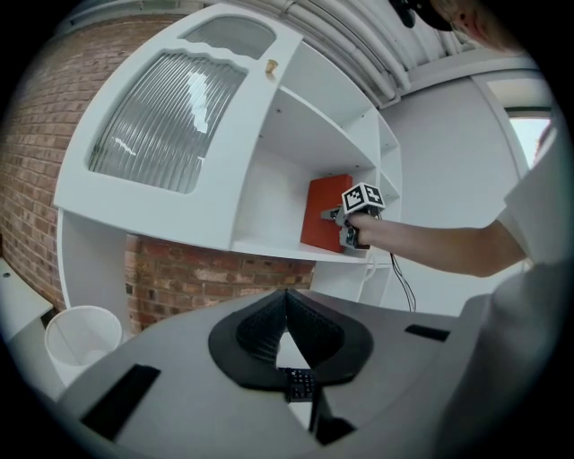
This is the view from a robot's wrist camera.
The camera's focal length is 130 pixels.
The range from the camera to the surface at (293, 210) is 51.4 cm.
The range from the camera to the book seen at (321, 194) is 49.1 cm.
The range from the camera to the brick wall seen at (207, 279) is 42.6 cm.
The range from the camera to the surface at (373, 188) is 30.5 cm.
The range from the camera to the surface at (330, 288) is 47.8 cm.
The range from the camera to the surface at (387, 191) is 51.7 cm.
